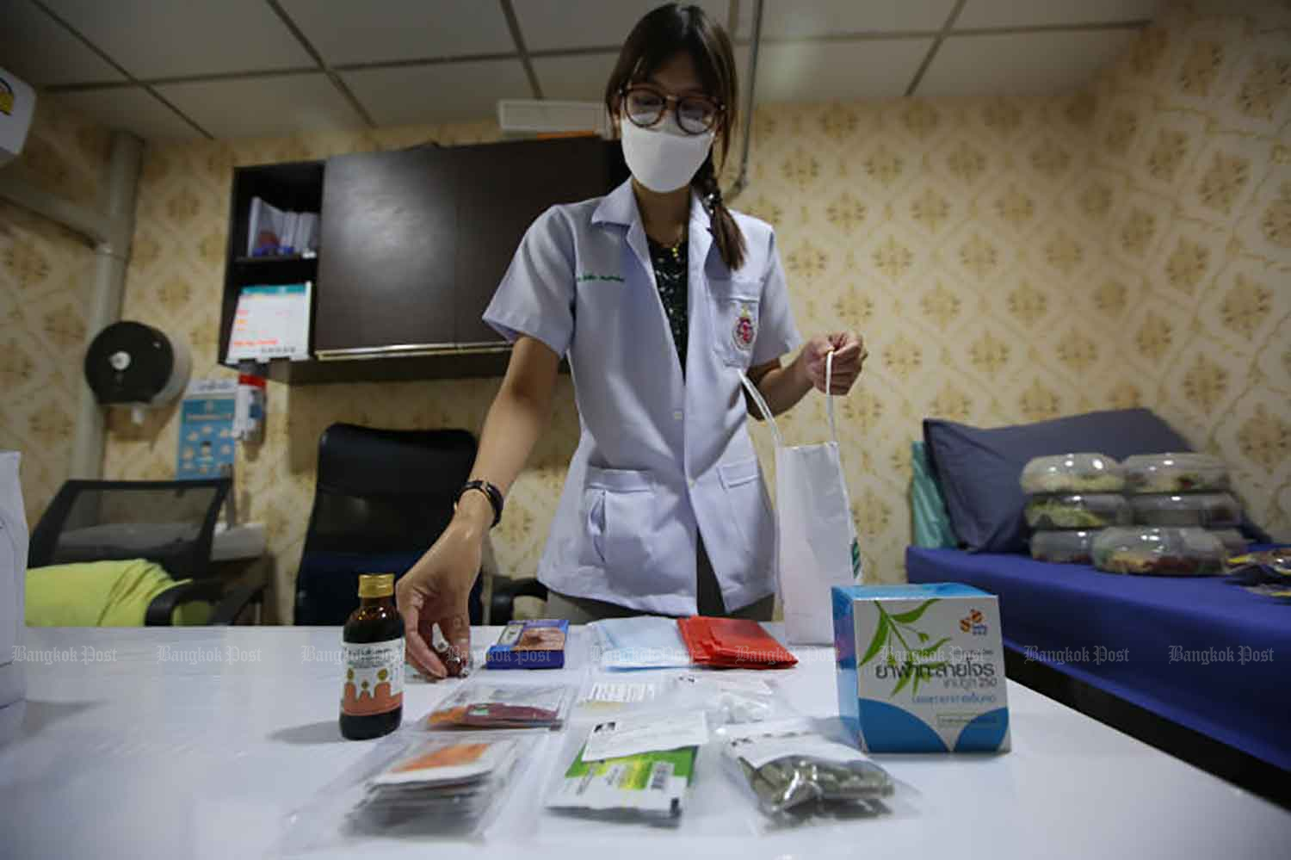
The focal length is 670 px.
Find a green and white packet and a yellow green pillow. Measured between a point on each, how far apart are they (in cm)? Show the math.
Green and white packet: pixel (627, 784), depth ≈ 44.8 cm
Yellow green pillow: pixel (102, 596), depth ≈ 161.3 cm
Gap in the image plane ≈ 129.8 cm
Depth gap = 161.3 − 44.8 = 116.5 cm
Total distance = √(gap in the image plane² + depth gap²) = √(129.8² + 116.5²) = 174.4 cm
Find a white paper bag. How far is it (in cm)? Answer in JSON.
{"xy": [811, 528], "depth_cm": 77.5}
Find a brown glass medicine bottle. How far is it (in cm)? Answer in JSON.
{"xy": [373, 661], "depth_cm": 55.2}
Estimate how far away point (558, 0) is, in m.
1.816
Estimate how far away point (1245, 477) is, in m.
1.718
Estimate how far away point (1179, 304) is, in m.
1.927
